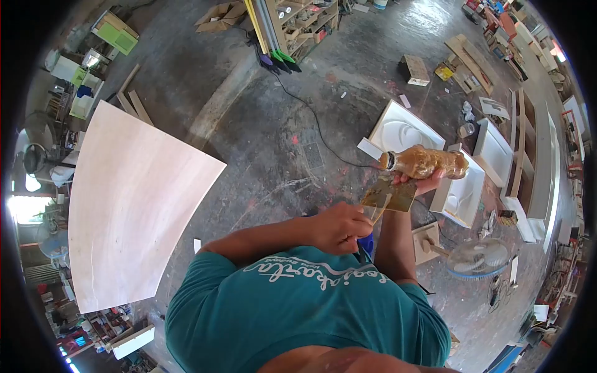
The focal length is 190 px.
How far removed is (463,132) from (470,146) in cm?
14.5

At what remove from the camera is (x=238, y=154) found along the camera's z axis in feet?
5.016

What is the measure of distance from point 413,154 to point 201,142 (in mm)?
1613

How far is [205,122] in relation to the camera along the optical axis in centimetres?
139.6

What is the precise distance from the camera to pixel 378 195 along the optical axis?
0.364 metres

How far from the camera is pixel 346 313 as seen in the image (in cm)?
21.2

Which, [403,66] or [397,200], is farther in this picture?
[403,66]

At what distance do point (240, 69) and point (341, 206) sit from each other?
4.984ft

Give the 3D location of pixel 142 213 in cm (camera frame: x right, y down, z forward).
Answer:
(-122.2, 17.2, 105.6)

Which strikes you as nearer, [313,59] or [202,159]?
[202,159]

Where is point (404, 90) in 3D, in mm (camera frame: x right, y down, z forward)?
(957, -955, 1465)

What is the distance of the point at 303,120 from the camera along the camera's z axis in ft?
4.948

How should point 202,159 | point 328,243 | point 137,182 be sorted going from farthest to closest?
point 202,159 > point 137,182 > point 328,243

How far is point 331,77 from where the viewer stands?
148.8cm

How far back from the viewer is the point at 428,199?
4.570 feet

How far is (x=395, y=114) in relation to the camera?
148.2 cm

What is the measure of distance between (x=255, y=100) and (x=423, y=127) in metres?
1.508

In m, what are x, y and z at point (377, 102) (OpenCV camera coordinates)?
(0.655, -0.787, 1.488)

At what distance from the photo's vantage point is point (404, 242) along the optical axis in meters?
0.371

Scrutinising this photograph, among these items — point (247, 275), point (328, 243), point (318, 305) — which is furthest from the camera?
point (328, 243)

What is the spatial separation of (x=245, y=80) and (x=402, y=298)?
5.909 feet

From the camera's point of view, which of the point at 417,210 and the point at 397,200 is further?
the point at 417,210

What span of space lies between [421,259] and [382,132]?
1.112m
